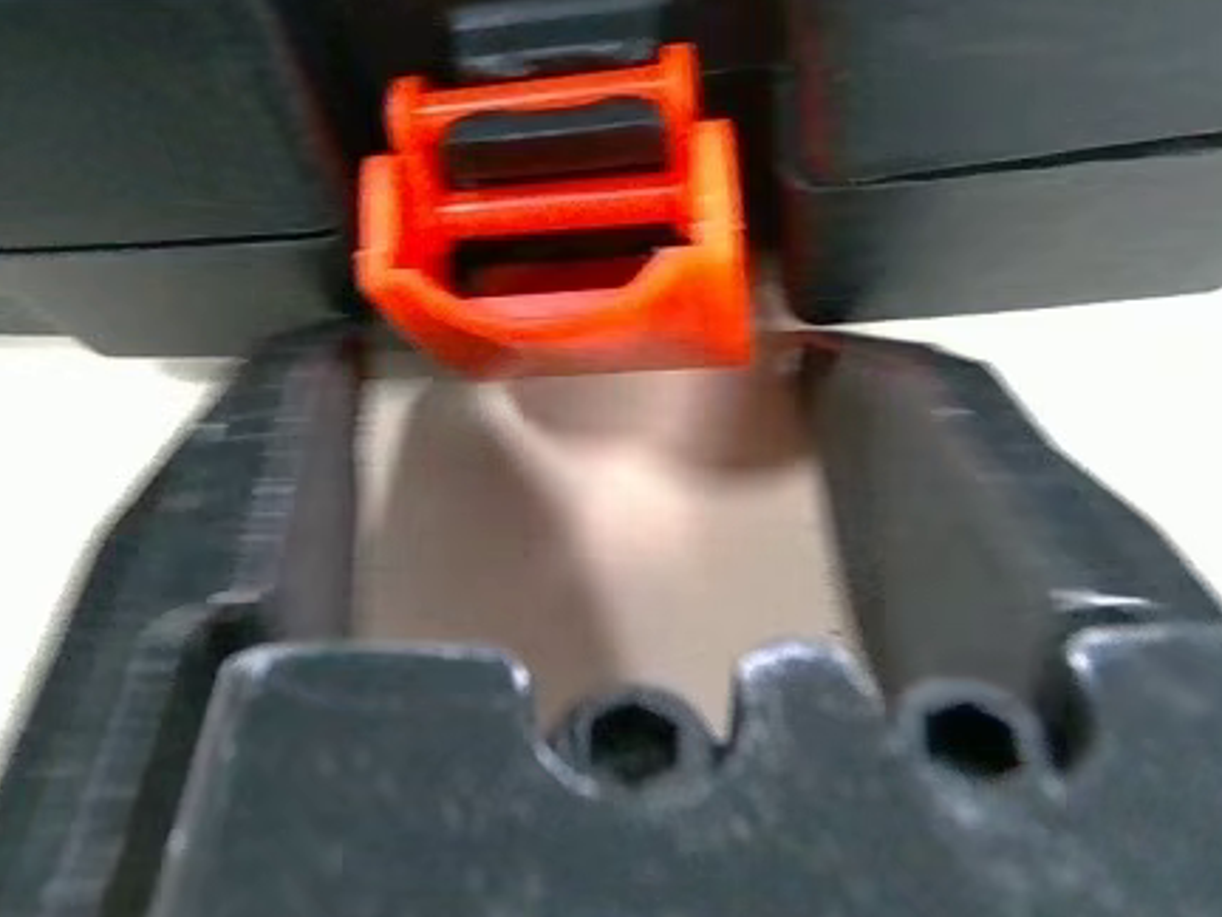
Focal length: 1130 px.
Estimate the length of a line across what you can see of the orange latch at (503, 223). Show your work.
True span ≈ 2.7 cm
Opposite edges: (359, 237), (739, 201)
Span in the image = √((739 − 359)² + (237 − 201)²) = 382 px
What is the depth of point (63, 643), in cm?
6.3
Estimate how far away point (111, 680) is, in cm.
6.0
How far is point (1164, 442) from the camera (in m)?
0.094
